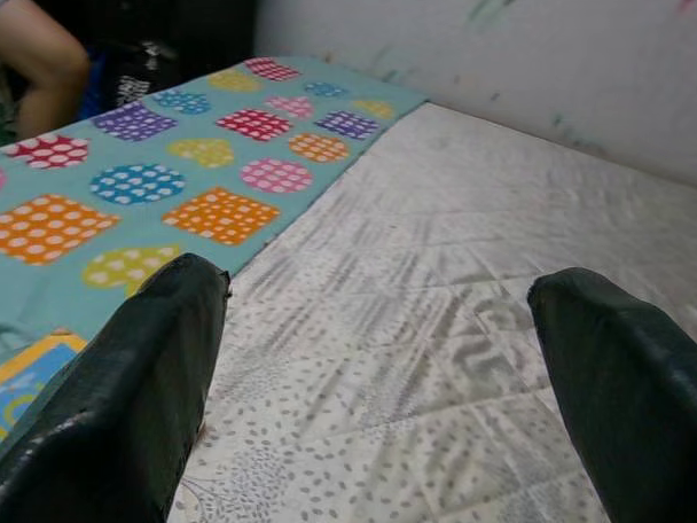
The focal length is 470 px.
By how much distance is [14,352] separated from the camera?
43.1 cm

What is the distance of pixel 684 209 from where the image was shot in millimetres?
1092

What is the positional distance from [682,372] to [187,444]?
0.077m

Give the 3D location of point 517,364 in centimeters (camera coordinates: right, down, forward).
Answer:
(20.5, 12.5, 56.6)

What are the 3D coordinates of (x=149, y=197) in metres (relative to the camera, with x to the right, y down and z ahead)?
(-0.304, -0.097, 0.704)

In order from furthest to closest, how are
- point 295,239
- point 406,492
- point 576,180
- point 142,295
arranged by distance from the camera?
point 576,180, point 295,239, point 406,492, point 142,295

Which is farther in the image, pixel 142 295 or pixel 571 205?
pixel 571 205

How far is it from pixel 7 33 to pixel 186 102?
1.165 feet

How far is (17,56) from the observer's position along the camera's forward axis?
0.943 metres

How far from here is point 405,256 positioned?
70.5 cm

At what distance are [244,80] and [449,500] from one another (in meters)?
1.068

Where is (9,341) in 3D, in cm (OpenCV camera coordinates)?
(-32.5, 7.6, 44.1)

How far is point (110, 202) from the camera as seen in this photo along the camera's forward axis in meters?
0.676

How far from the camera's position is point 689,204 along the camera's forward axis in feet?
3.668

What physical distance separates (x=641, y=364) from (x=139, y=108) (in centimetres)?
104.5

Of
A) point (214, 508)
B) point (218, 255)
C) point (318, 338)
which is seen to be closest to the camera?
point (214, 508)

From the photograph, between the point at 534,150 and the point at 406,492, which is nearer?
the point at 406,492

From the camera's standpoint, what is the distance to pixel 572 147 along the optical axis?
4.297 ft

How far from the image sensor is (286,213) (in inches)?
29.14

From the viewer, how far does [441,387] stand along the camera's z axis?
1.680 ft

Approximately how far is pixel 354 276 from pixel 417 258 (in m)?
0.119

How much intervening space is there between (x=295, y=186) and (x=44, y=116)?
2.122 ft

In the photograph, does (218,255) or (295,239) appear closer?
(218,255)
